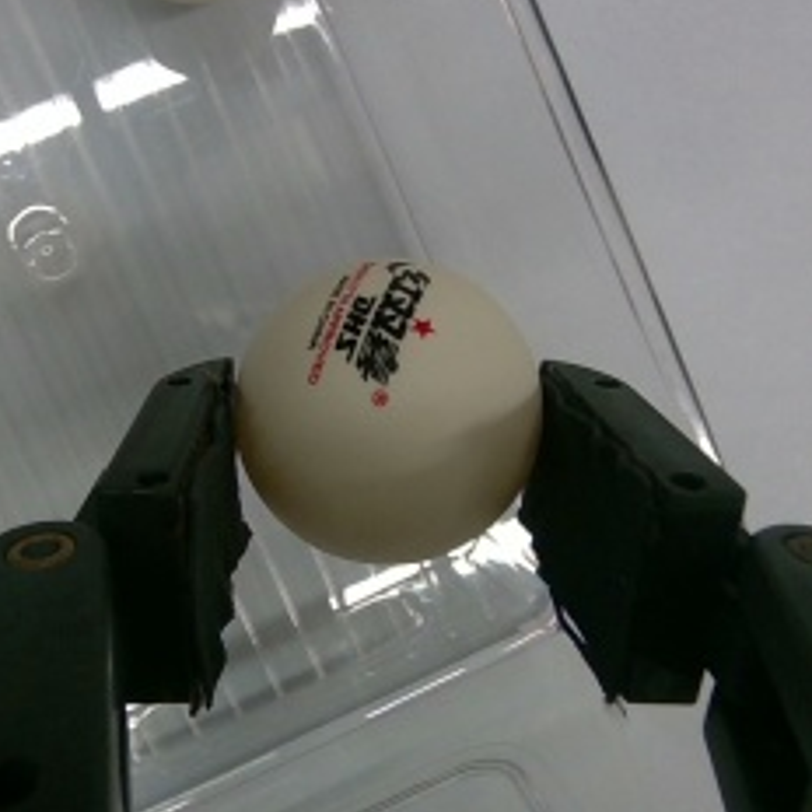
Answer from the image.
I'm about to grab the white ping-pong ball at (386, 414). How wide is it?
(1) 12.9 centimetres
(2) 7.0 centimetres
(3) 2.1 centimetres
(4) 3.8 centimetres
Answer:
4
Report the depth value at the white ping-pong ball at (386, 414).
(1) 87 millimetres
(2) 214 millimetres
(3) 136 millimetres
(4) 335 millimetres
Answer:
1
